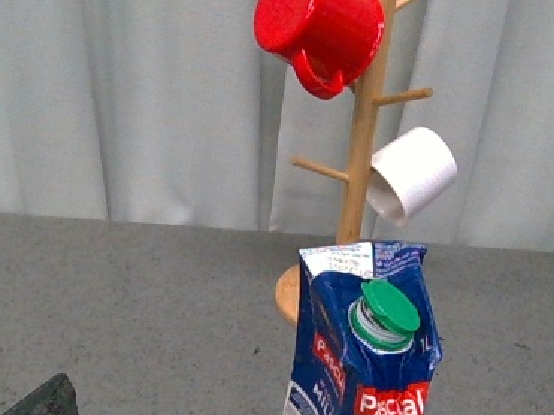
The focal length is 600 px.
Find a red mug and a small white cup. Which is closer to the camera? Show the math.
Red mug: pixel (314, 21), depth ≈ 39.7 cm
Small white cup: pixel (412, 167), depth ≈ 51.7 cm
Depths: 39.7 < 51.7
Closer to the camera: red mug
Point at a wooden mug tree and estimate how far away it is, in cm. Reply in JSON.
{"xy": [371, 99], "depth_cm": 47.7}
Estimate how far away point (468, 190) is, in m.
0.69
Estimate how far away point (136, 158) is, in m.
0.69
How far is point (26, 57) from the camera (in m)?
0.62
